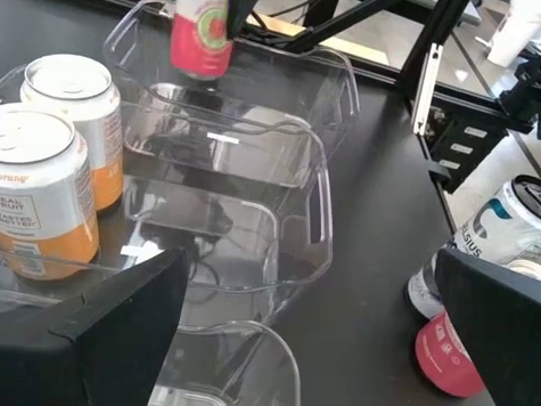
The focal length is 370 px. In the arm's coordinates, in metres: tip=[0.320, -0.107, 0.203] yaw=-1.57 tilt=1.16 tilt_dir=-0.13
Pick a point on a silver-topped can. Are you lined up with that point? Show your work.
Silver-topped can: at (525, 221)
Where the gripper would land if it went straight down: below the image
Error right in the image ≈ 0.187 m
Error up in the image ≈ 0.114 m
Image right, in the arm's axes = (cos(yaw), sin(yaw)) = (cos(-1.57), sin(-1.57)) = (0.001, -1.000)
Image up, in the arm's axes = (-sin(yaw), cos(yaw)) = (1.000, 0.001)
Move = error right × image right + error up × image up = 0.187 × (0.001, -1.000) + 0.114 × (1.000, 0.001) = (0.114, -0.187) m
New position = tip + move = (0.320, -0.107) + (0.114, -0.187) = (0.434, -0.294) m
Length of the move = √(0.114² + (-0.187)²) = 0.219 m
Lined up (within 0.02 m)? 0.219 ≥ 0.02, so no
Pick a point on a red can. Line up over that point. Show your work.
Red can: at (202, 47)
Where the gripper would land if it went straight down: below the image
Error right in the image ≈ -0.073 m
Error up in the image ≈ 0.333 m
Image right, in the arm's axes = (cos(yaw), sin(yaw)) = (cos(-1.57), sin(-1.57)) = (0.001, -1.000)
Image up, in the arm's axes = (-sin(yaw), cos(yaw)) = (1.000, 0.001)
Move = error right × image right + error up × image up = -0.073 × (0.001, -1.000) + 0.333 × (1.000, 0.001) = (0.333, 0.073) m
New position = tip + move = (0.320, -0.107) + (0.333, 0.073) = (0.653, -0.034) m
Length of the move = √(0.333² + 0.073²) = 0.341 m
Lined up to begin with (within 0.02 m)? 0.341 ≥ 0.02, so no
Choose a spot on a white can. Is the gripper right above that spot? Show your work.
White can: at (24, 148)
Where the gripper would land if it went straight down: below the image
Error right in the image ≈ -0.146 m
Error up in the image ≈ 0.113 m
Image right, in the arm's axes = (cos(yaw), sin(yaw)) = (cos(-1.57), sin(-1.57)) = (0.001, -1.000)
Image up, in the arm's axes = (-sin(yaw), cos(yaw)) = (1.000, 0.001)
Move = error right × image right + error up × image up = -0.146 × (0.001, -1.000) + 0.113 × (1.000, 0.001) = (0.113, 0.146) m
New position = tip + move = (0.320, -0.107) + (0.113, 0.146) = (0.433, 0.039) m
Length of the move = √(0.113² + 0.146²) = 0.185 m
Lined up (within 0.02 m)? 0.185 ≥ 0.02, so no
